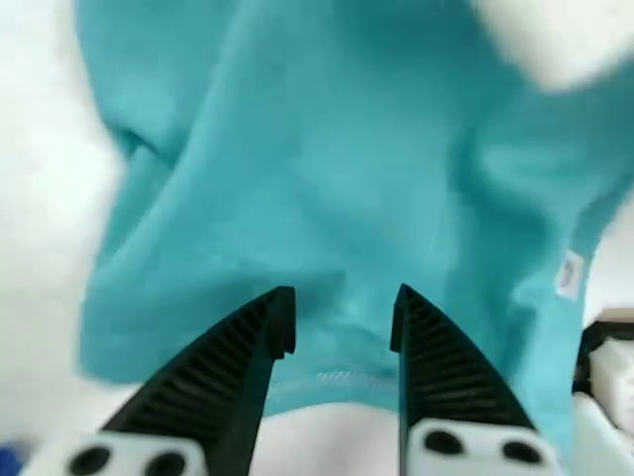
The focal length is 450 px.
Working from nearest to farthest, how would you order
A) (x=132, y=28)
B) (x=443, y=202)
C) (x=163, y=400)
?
(x=163, y=400) → (x=132, y=28) → (x=443, y=202)

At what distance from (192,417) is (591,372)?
16.7 cm

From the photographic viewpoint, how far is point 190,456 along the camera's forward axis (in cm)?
7.1

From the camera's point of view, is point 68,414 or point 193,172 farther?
point 68,414

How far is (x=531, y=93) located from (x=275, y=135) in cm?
7.6

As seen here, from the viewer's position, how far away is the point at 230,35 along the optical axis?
0.383 feet

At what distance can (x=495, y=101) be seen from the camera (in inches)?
5.23

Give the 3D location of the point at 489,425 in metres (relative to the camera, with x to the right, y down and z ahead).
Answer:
(0.030, 0.033, 0.079)

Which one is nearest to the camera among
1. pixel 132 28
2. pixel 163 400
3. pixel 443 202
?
pixel 163 400

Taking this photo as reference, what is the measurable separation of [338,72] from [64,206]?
9.0cm

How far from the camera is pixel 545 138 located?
0.452 ft

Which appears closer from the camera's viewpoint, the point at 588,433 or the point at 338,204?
the point at 338,204

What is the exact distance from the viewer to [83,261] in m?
0.142

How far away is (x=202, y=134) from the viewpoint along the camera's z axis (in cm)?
12.4

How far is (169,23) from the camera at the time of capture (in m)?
0.116

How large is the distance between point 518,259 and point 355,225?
5.7 centimetres

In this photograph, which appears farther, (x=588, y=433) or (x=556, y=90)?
(x=588, y=433)

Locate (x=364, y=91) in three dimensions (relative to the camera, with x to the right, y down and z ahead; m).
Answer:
(0.014, -0.042, 0.128)

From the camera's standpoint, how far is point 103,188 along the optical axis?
0.133 m

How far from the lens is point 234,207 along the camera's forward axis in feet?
0.445

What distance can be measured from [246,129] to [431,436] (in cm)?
9.0

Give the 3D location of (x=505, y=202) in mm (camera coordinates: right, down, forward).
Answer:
(61, -11, 144)
